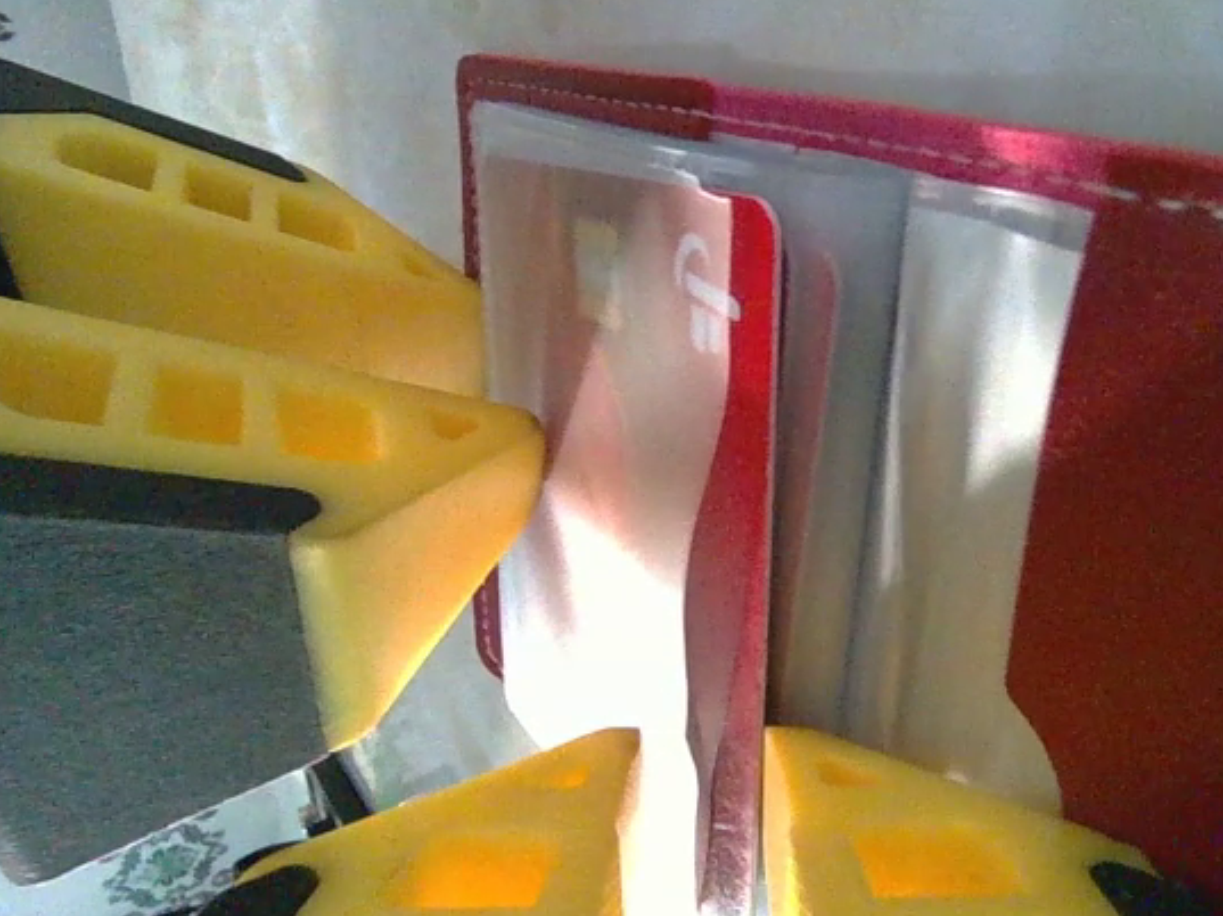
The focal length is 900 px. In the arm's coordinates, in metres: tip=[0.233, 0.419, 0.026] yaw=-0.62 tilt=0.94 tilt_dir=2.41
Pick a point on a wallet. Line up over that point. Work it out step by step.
Wallet: pixel (1101, 570)
Going straight down, the gripper lands at: (736, 756)
Error right in the image ≈ 0.032 m
Error up in the image ≈ 0.034 m
Image right, in the arm's axes = (cos(yaw), sin(yaw)) = (cos(-0.62), sin(-0.62)) = (0.814, -0.581)
Image up, in the arm's axes = (-sin(yaw), cos(yaw)) = (0.581, 0.814)
Move = error right × image right + error up × image up = 0.032 × (0.814, -0.581) + 0.034 × (0.581, 0.814) = (0.046, 0.009) m
Goal = tip + move = (0.233, 0.419) + (0.046, 0.009) = (0.279, 0.428) m
Length of the move = √(0.046² + 0.009²) = 0.047 m
Lined up to begin with (within 0.02 m)? 0.047 ≥ 0.02, so no
